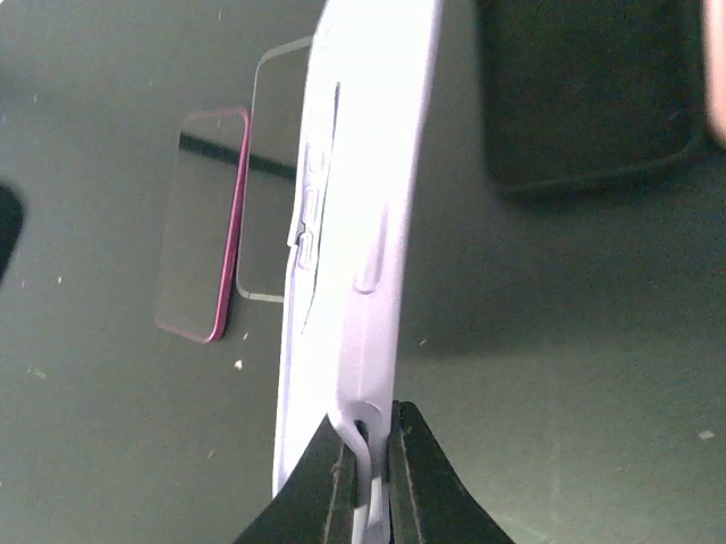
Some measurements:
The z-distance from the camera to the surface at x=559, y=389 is 17 centimeters.
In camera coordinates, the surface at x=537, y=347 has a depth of 17 centimeters.
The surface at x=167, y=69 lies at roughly 34 centimeters from the camera.
